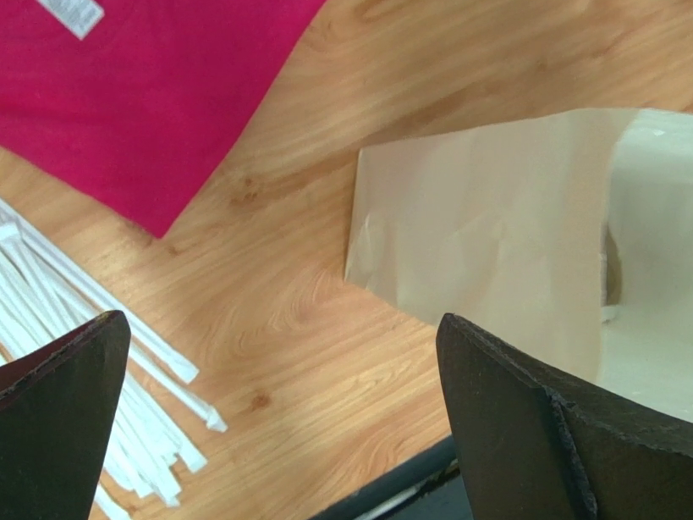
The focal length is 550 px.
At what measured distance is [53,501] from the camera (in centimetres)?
9.6

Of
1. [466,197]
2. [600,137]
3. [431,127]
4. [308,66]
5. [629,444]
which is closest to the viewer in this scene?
[629,444]

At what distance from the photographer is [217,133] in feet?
1.298

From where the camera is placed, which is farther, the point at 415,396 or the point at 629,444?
the point at 415,396

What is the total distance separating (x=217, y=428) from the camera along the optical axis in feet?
1.414

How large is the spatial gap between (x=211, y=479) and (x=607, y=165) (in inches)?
14.84

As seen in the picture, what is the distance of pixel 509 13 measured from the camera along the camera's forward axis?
1.569 ft

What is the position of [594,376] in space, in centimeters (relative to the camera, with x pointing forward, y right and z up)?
(21.3, 9.1, -4.3)

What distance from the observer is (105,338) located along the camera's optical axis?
0.399 ft

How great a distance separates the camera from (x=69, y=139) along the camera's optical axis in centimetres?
35.9

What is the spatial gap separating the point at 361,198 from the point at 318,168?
46 millimetres

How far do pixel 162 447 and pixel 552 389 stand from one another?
385 millimetres

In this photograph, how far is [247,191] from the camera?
0.423m

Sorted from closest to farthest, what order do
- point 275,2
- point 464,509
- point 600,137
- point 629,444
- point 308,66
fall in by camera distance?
point 629,444 < point 600,137 < point 275,2 < point 308,66 < point 464,509

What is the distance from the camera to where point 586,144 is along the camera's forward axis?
0.705ft

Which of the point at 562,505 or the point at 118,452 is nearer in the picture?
the point at 562,505

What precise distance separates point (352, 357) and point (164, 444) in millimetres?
167

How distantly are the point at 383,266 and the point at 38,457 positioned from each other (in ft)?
0.984

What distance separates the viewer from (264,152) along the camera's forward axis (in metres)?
0.424

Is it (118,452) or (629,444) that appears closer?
(629,444)

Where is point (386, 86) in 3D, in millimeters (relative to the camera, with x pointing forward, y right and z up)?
(450, 31, 140)

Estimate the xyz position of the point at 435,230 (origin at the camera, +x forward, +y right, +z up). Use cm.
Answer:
(31.3, 4.8, 1.6)

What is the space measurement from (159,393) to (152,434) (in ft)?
0.103
